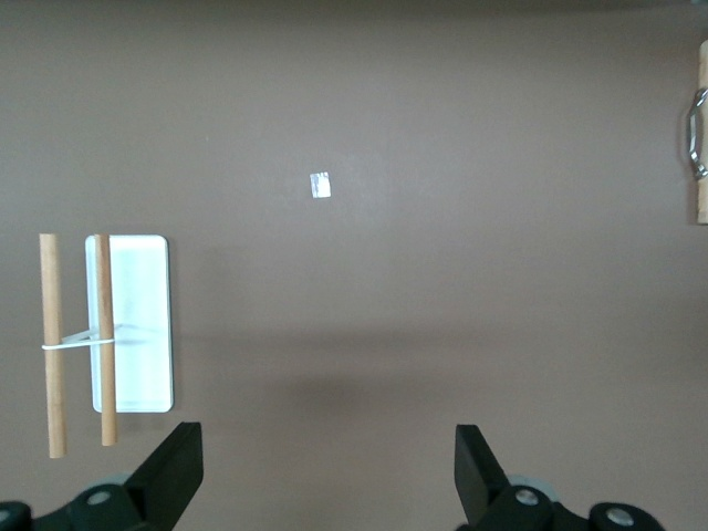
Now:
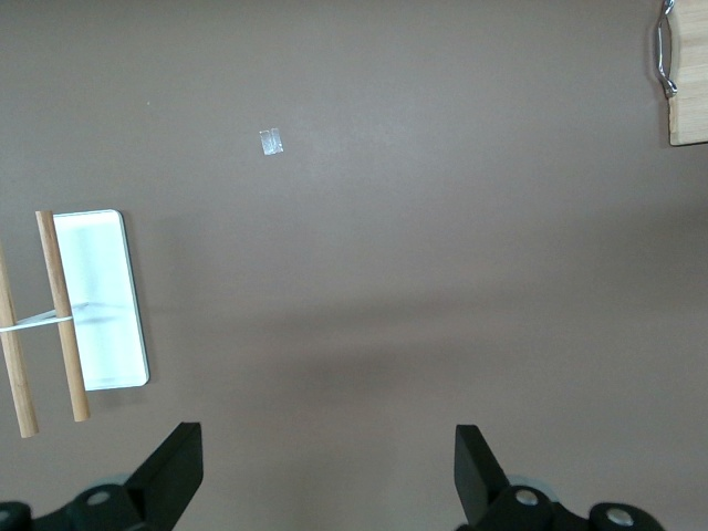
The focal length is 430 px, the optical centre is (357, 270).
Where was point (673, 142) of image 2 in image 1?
[700, 220]
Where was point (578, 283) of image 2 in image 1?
[603, 347]
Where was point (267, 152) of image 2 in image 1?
[315, 194]
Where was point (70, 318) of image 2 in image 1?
[112, 340]
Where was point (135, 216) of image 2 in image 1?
[180, 243]
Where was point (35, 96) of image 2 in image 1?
[101, 123]
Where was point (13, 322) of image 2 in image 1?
[59, 340]
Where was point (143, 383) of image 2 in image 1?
[167, 409]
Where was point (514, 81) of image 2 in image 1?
[555, 150]
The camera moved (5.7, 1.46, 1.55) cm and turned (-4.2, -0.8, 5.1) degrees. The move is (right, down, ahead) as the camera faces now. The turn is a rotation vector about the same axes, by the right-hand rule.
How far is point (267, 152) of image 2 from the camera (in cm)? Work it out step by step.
In image 1: (315, 194)
Lens distortion: small
Without the rotation = (315, 194) rotated by (4.2, 0.8, -5.1) degrees = (312, 165)
Disparity in x = 312 - 267 = 45 px
Pixels from centre = 312 - 357 = -45 px
Depth = (focal length * move right - pixels from centre * move ahead) / disparity = (430 * 5.7 - (-45) * 1.55) / 45 = (2451 - (-69.75)) / 45 = 2520.75 / 45 = 56.0 cm
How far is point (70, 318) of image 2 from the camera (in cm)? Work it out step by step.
In image 1: (112, 340)
Lens distortion: small
Without the rotation = (112, 340) rotated by (4.2, 0.8, -5.1) degrees = (128, 328)
Disparity in x = 128 - 70 = 58 px
Pixels from centre = 128 - 357 = -229 px
Depth = (focal length * move right - pixels from centre * move ahead) / disparity = (430 * 5.7 - (-229) * 1.55) / 58 = (2451 - (-354.95)) / 58 = 2805.95 / 58 = 48.4 cm
